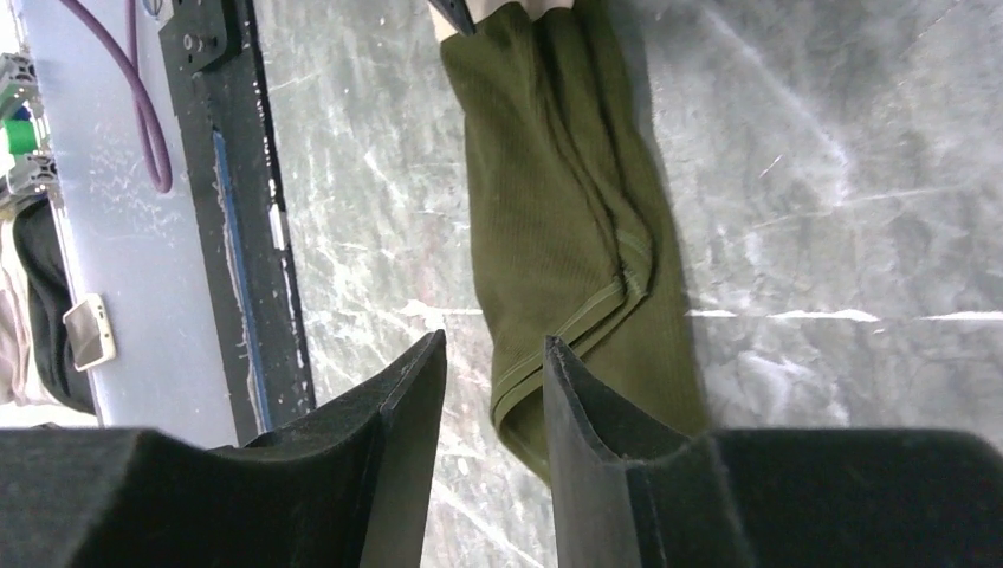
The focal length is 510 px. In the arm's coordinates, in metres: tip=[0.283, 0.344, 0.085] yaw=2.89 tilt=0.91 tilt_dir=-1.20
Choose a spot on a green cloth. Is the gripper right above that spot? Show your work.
Green cloth: pixel (573, 233)
Spot straight below the gripper: (581, 312)
Gap right in the image ≈ -0.007 m
Gap up in the image ≈ 0.028 m
Image right, in the arm's axes = (cos(yaw), sin(yaw)) = (cos(2.89), sin(2.89)) = (-0.969, 0.249)
Image up, in the arm's axes = (-sin(yaw), cos(yaw)) = (-0.249, -0.969)
Move = gap right * image right + gap up * image up = -0.007 * (-0.969, 0.249) + 0.028 * (-0.249, -0.969) = (0.000, -0.029) m
New position = tip + move = (0.283, 0.344) + (0.000, -0.029) = (0.283, 0.315) m
Distance to move = sqrt(0.000^2 + (-0.029)^2) = 0.029 m
Lined up (within 0.02 m)? 0.029 >= 0.02, so no
